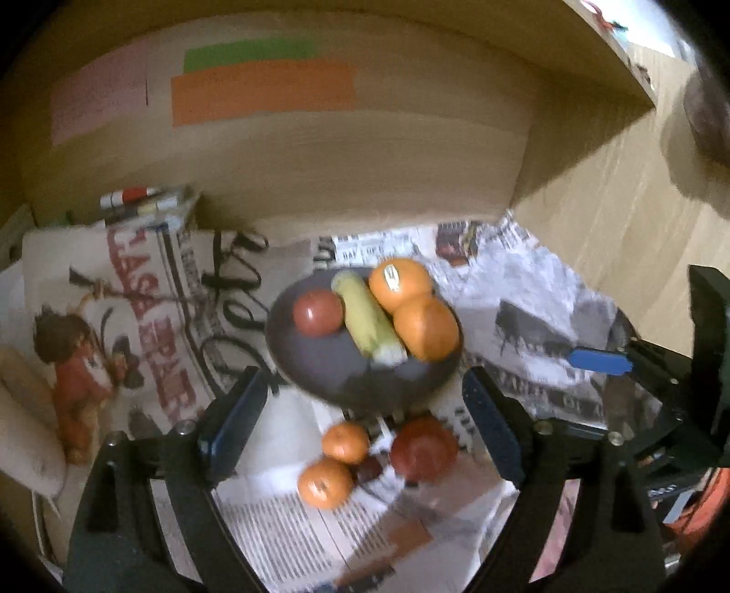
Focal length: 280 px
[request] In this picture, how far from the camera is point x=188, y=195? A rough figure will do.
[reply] 248 mm.
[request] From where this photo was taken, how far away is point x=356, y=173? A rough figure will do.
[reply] 333 mm.
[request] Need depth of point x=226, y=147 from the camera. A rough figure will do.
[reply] 252 mm.
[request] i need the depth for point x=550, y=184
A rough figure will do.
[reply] 354 mm.
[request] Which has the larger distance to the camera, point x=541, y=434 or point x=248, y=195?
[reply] Point x=248, y=195.
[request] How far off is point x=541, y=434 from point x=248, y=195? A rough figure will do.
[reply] 344 mm.
